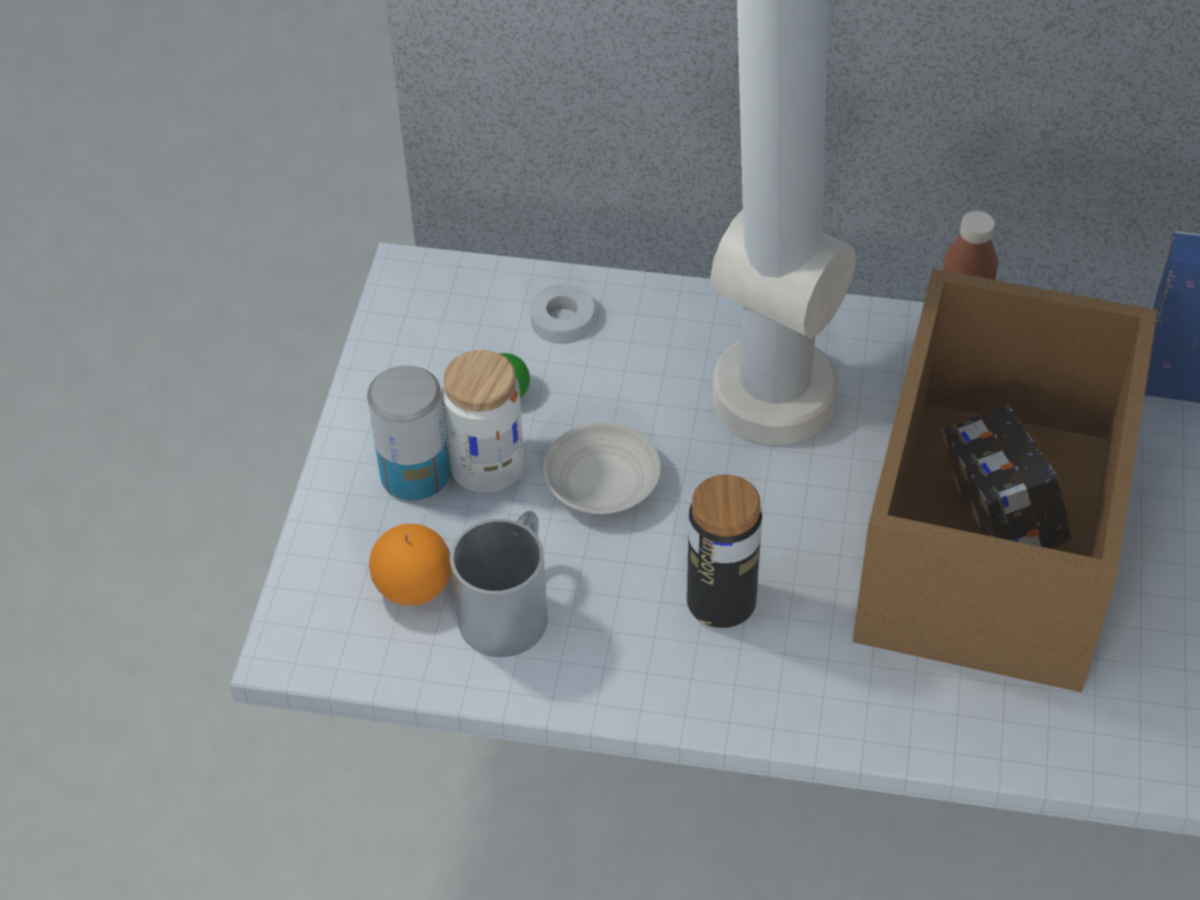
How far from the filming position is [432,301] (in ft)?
6.79

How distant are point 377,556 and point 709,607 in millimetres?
293

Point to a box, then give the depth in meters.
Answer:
(1007,480), 1.772 meters

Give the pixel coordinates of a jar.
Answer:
[483, 421]

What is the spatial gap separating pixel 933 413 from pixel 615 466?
310 mm

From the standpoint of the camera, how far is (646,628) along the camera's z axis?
181.0 cm

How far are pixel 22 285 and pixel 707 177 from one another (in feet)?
4.11

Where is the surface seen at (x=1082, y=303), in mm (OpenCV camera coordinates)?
(427, -130, 1818)

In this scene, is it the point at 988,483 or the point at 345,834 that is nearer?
the point at 988,483

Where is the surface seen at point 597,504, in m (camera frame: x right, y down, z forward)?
(-0.002, 0.050, 1.894)

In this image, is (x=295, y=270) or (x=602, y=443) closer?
(x=602, y=443)

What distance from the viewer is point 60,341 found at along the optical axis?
2.92 metres

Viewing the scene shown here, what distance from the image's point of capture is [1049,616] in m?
1.69

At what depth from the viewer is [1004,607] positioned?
1700 millimetres

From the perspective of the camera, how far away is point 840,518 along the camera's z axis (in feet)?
6.18

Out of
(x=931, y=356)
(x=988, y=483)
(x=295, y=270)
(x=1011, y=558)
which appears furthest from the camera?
(x=295, y=270)

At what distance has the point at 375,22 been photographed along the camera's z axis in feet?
11.02

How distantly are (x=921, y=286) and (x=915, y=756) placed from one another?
69.1 centimetres

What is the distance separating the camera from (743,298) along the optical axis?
182.8 centimetres
